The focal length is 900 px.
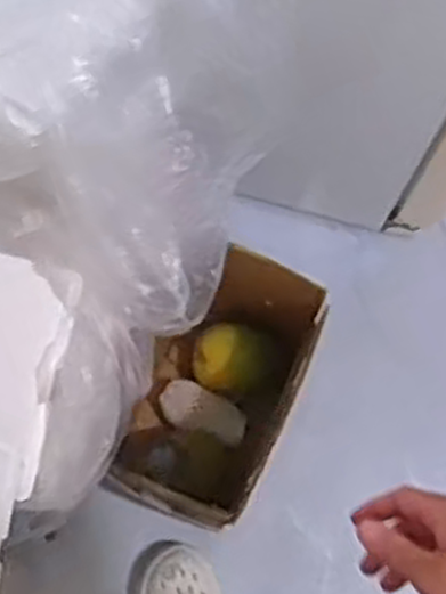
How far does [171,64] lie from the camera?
849 mm

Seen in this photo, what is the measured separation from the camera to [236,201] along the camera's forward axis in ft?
4.56

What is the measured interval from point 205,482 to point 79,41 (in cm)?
72.1

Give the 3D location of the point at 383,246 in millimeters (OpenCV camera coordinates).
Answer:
(253, -81, 1429)

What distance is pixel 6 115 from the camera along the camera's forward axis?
2.429ft

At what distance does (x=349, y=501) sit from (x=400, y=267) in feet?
1.19

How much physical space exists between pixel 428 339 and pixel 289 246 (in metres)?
0.26

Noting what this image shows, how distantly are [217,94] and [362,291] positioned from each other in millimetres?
634

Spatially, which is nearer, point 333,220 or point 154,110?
point 154,110

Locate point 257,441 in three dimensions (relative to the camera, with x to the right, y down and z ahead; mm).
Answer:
(47, 200, 1304)

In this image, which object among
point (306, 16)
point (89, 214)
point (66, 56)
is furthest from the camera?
point (306, 16)

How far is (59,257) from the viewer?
0.93 m

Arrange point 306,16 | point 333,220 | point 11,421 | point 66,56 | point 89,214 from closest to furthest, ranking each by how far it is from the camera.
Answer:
point 66,56 → point 89,214 → point 11,421 → point 306,16 → point 333,220

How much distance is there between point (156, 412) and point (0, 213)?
0.48 meters

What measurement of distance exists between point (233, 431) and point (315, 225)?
0.35 metres

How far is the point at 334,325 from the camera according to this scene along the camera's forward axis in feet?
4.66

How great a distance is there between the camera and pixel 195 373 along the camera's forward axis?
4.248 feet

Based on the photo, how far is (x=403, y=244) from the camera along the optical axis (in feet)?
4.71

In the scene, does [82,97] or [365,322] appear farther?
[365,322]

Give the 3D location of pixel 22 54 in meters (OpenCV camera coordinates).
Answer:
(-0.165, -0.199, 0.718)

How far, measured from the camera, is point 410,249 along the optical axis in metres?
1.44

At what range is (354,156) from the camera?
134.9 centimetres

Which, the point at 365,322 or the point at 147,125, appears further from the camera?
the point at 365,322
